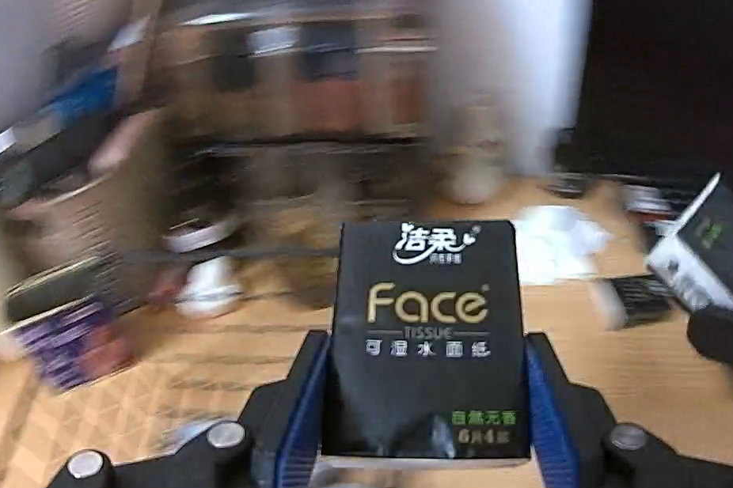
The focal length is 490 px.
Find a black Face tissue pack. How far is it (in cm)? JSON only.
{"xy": [426, 338], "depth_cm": 10.8}
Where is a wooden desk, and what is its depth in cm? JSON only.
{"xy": [666, 390], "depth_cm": 32.2}
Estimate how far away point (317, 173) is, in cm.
38.3
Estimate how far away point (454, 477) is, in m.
0.28
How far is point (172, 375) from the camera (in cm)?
33.3
